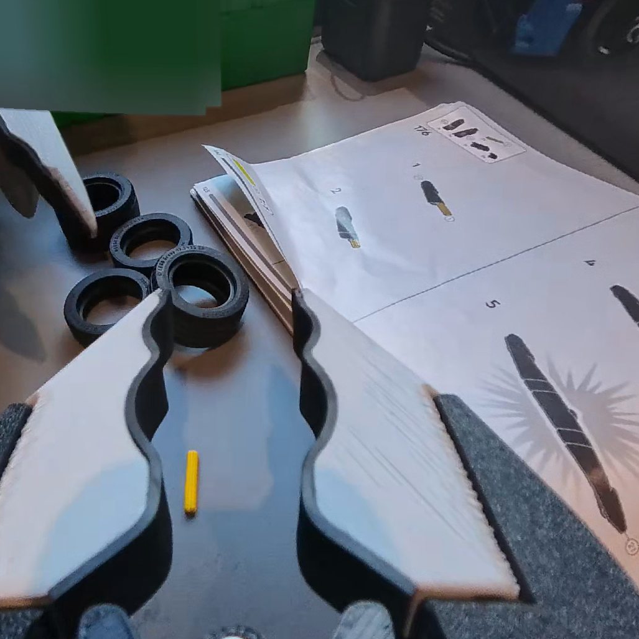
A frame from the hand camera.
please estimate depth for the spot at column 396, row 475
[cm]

8.1 cm

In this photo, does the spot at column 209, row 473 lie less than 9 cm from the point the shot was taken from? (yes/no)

no

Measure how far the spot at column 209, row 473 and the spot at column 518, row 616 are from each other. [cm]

13.9 cm

